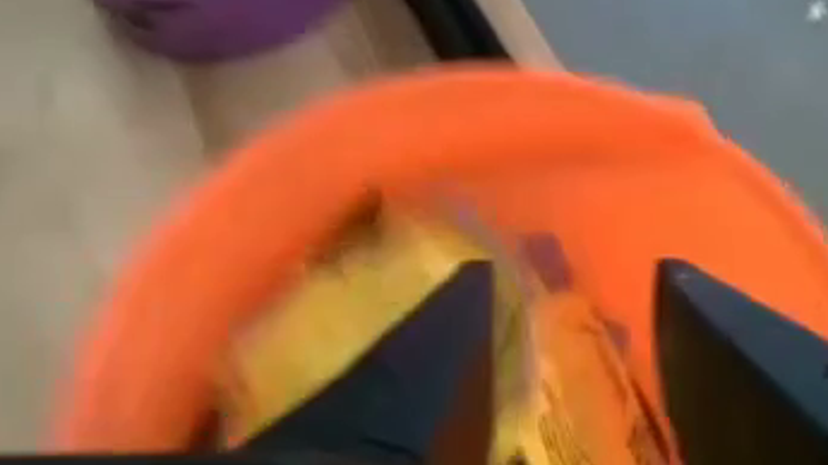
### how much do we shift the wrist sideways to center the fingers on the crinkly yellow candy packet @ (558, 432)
left by 0.2 centimetres

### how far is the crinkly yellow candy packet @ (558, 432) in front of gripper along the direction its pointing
2.9 centimetres

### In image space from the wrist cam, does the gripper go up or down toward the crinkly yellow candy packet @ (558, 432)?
down

